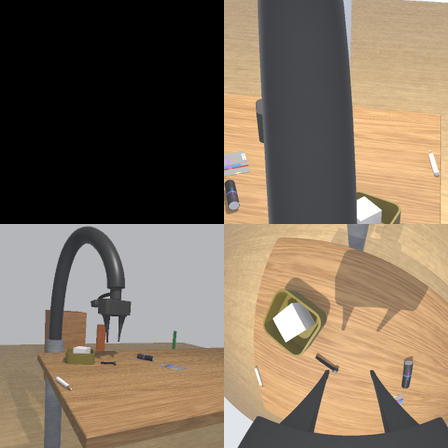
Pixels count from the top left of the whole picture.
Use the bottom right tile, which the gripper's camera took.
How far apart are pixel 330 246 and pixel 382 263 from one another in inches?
4.01

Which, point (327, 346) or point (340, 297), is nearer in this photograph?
point (340, 297)

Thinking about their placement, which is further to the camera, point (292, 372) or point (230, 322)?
point (230, 322)

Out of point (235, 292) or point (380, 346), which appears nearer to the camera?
point (380, 346)

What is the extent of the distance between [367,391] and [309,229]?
1310mm

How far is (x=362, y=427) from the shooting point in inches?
12.19

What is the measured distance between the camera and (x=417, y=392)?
0.230 m

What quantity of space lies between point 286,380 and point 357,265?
32.3 cm

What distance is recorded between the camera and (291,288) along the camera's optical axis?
0.197 metres

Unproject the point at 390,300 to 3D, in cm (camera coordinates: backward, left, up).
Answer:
(-17.7, -9.8, 6.6)

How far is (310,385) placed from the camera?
0.264 m

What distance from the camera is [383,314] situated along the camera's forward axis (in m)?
0.187

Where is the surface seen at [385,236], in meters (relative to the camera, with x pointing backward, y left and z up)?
(-0.642, -0.403, 0.898)

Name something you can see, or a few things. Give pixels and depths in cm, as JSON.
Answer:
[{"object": "bolt", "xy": [329, 366], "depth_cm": 22.6}, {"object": "battery", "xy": [407, 374], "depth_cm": 19.5}, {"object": "block", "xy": [293, 321], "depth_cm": 16.3}, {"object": "tray", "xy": [303, 337], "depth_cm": 22.1}, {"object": "pen", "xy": [258, 376], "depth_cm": 28.4}]

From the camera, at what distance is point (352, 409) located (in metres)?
0.275

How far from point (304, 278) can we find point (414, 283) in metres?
0.211

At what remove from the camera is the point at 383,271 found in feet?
0.536

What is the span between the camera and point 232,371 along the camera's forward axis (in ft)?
5.124
